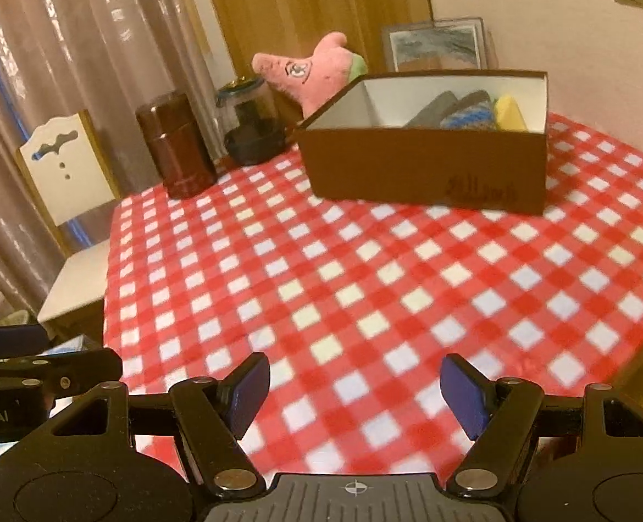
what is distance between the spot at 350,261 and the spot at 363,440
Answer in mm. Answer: 235 mm
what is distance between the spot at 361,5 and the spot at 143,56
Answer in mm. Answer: 971 mm
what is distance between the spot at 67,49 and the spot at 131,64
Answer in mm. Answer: 276 mm
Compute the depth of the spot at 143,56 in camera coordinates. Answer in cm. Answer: 133.7 cm
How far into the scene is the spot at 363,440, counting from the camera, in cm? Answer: 31.7 cm
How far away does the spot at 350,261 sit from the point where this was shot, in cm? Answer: 50.0 cm
